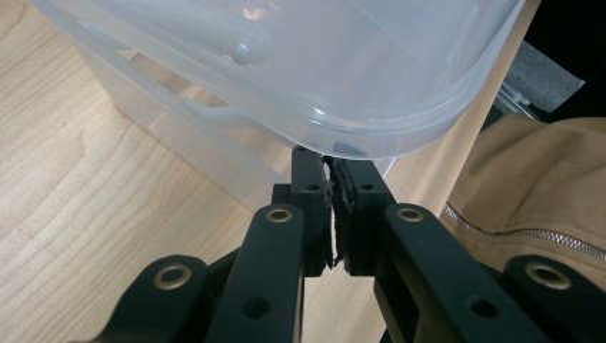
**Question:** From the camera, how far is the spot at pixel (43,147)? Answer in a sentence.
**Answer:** The distance between the lens and the spot at pixel (43,147) is 20.5 cm.

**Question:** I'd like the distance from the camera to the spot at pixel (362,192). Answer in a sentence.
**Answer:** Looking through the camera, the spot at pixel (362,192) is about 8.4 cm away.

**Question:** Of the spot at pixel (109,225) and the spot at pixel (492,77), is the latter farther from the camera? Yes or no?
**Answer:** yes

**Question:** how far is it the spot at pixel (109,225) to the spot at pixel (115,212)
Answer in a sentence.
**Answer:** Measured point to point, the spot at pixel (109,225) and the spot at pixel (115,212) are 0.9 cm apart.

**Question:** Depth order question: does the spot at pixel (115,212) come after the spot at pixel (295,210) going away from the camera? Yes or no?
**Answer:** yes

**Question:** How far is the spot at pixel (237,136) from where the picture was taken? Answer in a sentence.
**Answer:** The picture puts the spot at pixel (237,136) at a depth of 24.0 cm.

